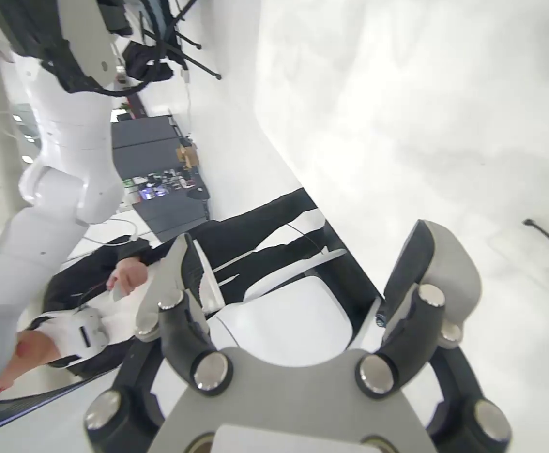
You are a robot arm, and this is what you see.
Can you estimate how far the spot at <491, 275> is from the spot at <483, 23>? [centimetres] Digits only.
20.2
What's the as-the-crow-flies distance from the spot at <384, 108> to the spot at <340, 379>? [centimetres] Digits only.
24.6
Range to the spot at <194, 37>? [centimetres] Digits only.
220.8
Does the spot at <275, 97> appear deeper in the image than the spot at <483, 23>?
Yes
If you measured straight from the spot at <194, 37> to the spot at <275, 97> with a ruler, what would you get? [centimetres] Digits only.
261.4
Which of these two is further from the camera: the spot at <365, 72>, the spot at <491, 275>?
spot at <365, 72>
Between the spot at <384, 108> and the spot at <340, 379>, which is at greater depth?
spot at <384, 108>
